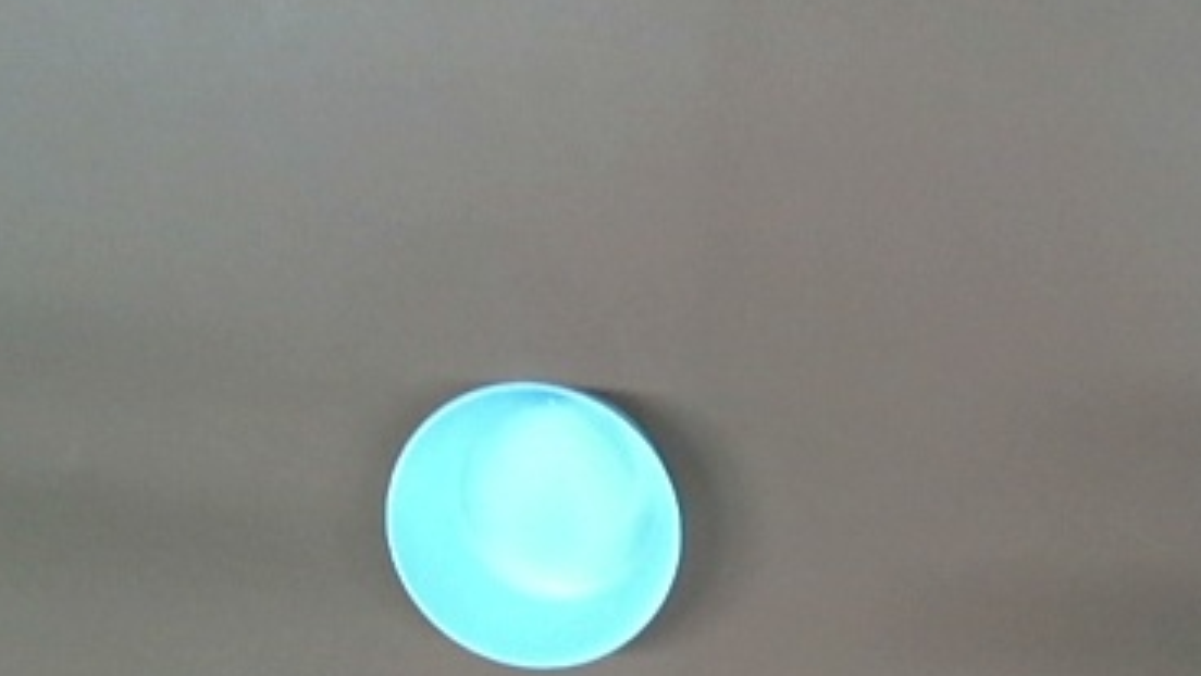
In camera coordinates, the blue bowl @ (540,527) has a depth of 0.55 meters.
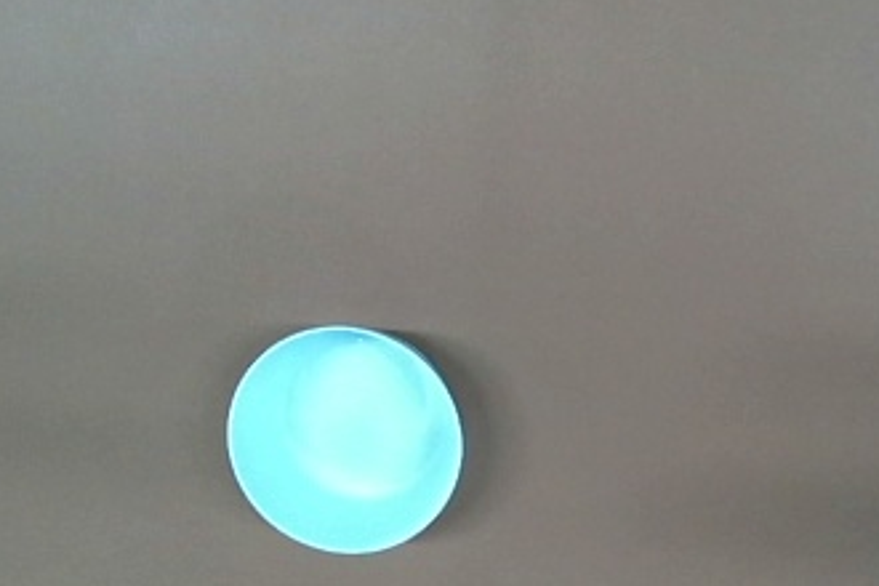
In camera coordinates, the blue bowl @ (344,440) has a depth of 0.56 meters.
